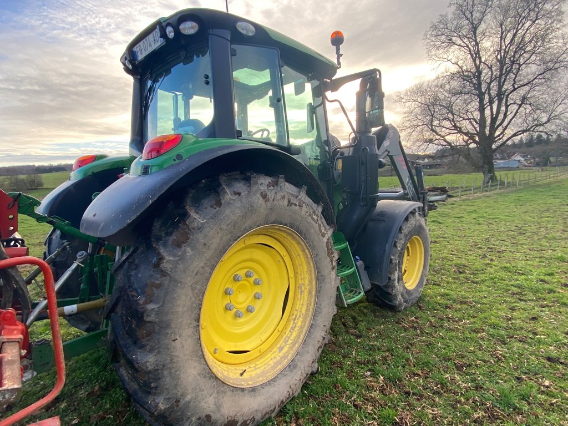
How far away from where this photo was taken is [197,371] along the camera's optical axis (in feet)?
5.62

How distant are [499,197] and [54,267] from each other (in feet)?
64.3

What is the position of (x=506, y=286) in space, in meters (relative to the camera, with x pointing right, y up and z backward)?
(3.07, -1.02, -4.45)

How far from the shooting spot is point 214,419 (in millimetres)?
1727

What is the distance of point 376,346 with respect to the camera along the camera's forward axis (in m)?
2.98

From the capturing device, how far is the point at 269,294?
239 centimetres

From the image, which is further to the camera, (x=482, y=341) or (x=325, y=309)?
(x=482, y=341)

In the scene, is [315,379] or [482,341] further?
[482,341]

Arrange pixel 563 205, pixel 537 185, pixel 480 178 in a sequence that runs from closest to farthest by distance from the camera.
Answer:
1. pixel 563 205
2. pixel 537 185
3. pixel 480 178

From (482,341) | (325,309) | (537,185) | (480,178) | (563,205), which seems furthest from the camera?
(480,178)

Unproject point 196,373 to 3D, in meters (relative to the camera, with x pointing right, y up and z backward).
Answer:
(-0.46, -0.85, -1.70)

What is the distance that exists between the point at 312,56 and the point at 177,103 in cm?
131

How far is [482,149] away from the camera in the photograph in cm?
2572

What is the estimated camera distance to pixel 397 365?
2.69 m

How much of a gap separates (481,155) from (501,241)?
2205 centimetres

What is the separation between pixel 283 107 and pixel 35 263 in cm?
207

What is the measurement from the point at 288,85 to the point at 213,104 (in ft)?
3.18

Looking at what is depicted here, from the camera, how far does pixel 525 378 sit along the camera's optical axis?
8.27ft

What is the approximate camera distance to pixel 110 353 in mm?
1645

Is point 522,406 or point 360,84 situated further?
point 360,84

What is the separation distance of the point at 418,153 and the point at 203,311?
2800 cm

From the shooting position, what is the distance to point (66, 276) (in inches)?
81.4

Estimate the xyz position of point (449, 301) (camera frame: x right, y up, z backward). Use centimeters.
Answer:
(204, -109, -398)
